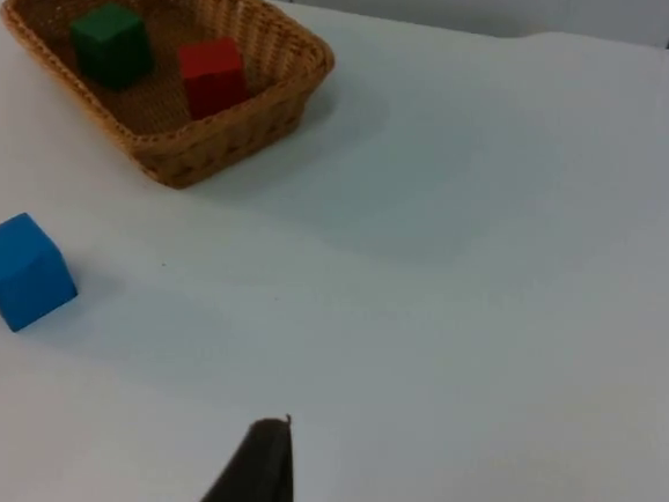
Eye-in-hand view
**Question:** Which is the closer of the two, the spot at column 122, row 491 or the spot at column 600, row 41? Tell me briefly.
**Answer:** The spot at column 122, row 491 is in front.

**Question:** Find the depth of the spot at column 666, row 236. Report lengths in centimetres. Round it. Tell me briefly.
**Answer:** I'd say 53 cm.

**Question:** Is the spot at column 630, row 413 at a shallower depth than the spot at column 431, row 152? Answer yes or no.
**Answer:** yes

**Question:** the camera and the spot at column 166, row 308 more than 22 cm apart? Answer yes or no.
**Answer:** yes

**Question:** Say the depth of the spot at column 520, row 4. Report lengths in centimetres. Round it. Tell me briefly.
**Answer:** I'd estimate 72 cm.

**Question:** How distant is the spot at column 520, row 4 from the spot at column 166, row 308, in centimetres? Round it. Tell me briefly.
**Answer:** Approximately 48 cm.

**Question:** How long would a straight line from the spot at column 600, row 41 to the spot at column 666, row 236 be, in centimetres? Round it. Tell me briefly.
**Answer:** Straight line: 27 cm.

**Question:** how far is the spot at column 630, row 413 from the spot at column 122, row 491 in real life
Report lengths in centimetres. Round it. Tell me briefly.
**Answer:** It comes to 31 cm.

